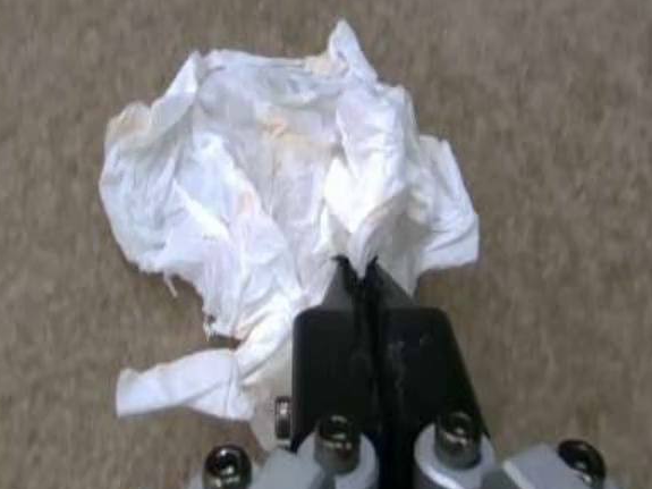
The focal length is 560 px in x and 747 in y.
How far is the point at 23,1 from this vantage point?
0.641ft

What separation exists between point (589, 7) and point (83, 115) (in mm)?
212

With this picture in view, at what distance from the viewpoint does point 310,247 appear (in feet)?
0.476

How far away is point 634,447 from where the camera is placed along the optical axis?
154mm

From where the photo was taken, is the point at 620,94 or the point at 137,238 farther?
the point at 620,94

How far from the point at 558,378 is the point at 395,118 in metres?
0.074

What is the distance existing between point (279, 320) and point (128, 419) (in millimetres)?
42

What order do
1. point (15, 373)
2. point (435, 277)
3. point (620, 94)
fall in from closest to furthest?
1. point (15, 373)
2. point (435, 277)
3. point (620, 94)

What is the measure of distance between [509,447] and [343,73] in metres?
0.093

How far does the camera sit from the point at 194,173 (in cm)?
15.8

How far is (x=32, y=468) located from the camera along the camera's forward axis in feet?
0.412

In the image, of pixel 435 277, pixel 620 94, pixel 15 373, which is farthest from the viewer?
pixel 620 94

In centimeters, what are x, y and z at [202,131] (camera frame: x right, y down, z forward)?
(-3.6, -2.4, 16.0)

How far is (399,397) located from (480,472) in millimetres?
18

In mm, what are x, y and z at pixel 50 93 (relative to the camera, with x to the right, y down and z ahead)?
(-89, -36, 178)

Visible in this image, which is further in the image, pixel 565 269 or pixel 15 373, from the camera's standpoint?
pixel 565 269

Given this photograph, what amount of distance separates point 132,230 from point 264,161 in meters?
0.040

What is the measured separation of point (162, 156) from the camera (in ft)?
0.521

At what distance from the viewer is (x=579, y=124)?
0.704 ft

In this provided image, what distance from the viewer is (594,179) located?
0.202 meters

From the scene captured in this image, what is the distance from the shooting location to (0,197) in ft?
0.518

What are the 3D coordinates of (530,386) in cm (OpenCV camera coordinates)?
(5.8, 3.1, 15.8)
